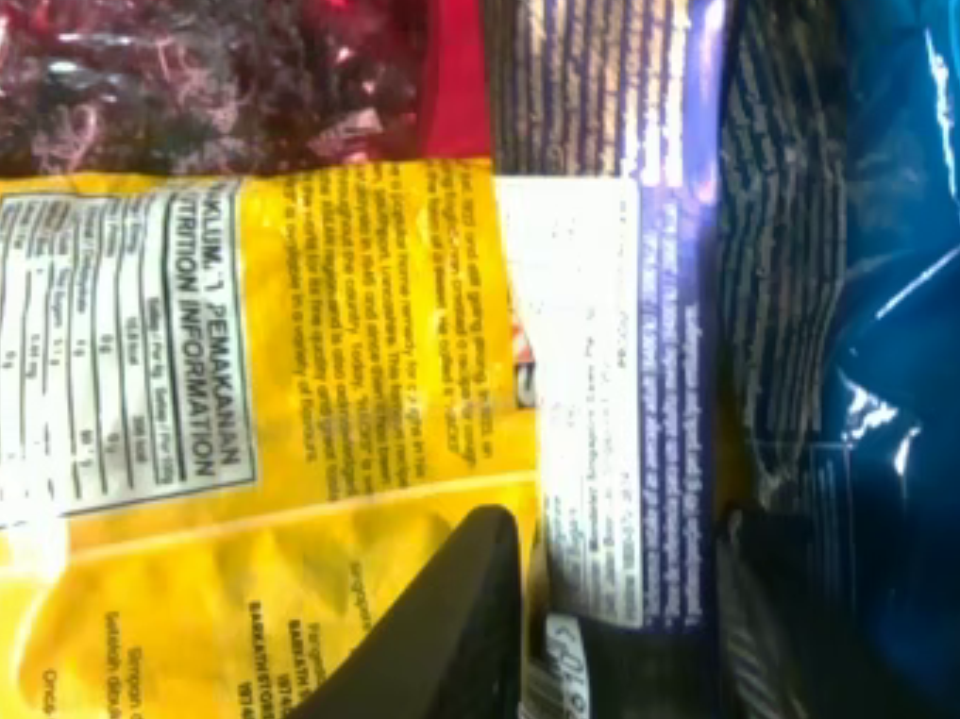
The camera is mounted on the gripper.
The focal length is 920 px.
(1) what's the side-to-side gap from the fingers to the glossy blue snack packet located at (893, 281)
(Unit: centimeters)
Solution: right by 3.5
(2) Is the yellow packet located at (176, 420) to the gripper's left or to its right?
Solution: left
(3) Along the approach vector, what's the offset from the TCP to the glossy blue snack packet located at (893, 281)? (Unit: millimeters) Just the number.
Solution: 29
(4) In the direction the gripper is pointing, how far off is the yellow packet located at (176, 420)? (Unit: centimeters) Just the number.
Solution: 1.9
